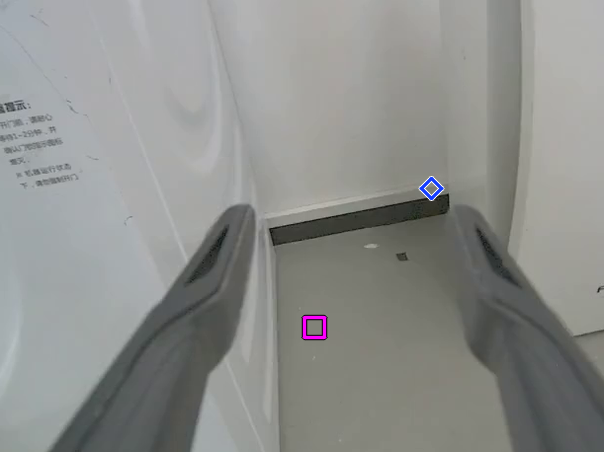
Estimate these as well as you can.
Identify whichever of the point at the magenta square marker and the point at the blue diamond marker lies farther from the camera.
the point at the blue diamond marker
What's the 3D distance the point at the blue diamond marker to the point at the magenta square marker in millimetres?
about 333 mm
